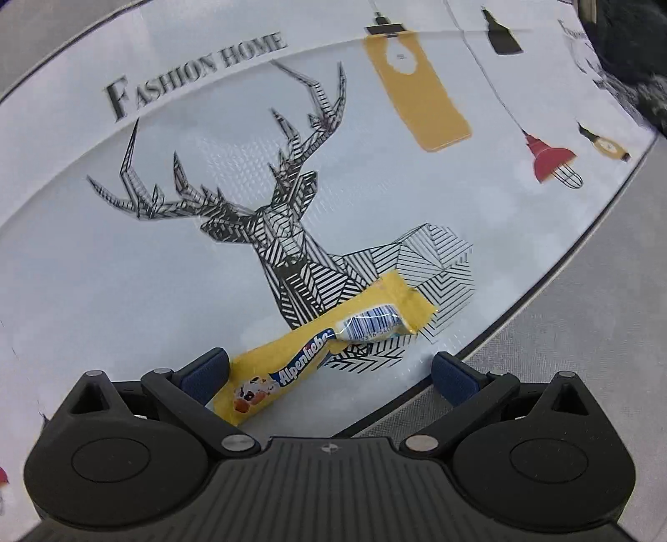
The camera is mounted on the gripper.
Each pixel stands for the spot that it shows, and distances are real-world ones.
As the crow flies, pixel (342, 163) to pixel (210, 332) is 137 millimetres.
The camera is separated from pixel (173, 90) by 156 millimetres.
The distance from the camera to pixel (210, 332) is 173 millimetres.
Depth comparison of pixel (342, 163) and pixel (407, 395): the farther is pixel (342, 163).
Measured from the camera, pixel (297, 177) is 193 millimetres away.
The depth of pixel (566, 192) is 216 millimetres.
